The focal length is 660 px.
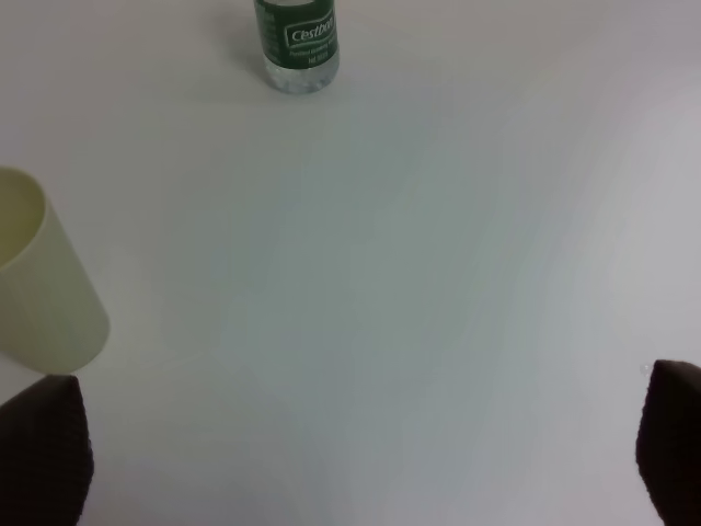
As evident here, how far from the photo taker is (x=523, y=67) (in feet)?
1.730

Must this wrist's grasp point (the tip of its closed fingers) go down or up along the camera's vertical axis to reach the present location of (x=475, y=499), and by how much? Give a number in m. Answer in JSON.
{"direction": "down", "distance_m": 0.083}

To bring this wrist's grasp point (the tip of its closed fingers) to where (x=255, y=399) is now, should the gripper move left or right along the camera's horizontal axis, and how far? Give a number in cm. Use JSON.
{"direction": "left", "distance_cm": 5.5}

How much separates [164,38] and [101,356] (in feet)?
1.001

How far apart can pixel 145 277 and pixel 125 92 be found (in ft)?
0.612

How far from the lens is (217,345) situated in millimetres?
380

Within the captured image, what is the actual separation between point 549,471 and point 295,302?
16.8cm

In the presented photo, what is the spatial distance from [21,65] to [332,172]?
0.943ft

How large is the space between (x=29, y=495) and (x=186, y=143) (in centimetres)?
41.2

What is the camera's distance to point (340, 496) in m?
0.327

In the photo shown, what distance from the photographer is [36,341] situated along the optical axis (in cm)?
34.5

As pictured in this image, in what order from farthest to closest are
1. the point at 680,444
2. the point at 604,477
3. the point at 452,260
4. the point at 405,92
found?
1. the point at 405,92
2. the point at 452,260
3. the point at 604,477
4. the point at 680,444

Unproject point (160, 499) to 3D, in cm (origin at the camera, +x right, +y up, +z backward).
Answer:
(-9.3, -11.5, -33.0)

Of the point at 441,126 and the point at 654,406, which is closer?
the point at 654,406

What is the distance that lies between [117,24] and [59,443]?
549mm

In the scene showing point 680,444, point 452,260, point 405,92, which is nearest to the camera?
point 680,444

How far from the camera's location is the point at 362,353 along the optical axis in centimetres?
37.5

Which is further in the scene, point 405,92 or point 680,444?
point 405,92

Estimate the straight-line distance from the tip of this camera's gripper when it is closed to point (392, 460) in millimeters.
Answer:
229

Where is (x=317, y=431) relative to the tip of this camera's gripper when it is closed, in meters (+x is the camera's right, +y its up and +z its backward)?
(-0.021, -0.056, -0.228)

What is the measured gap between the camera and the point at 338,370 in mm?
369

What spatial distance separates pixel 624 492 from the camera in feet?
1.069

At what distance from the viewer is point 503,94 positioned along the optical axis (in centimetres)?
50.8

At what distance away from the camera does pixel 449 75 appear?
20.64 inches

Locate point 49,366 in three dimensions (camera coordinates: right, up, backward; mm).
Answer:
(-165, -55, -369)

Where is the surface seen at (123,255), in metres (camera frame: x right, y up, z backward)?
(-0.143, 0.007, -0.422)
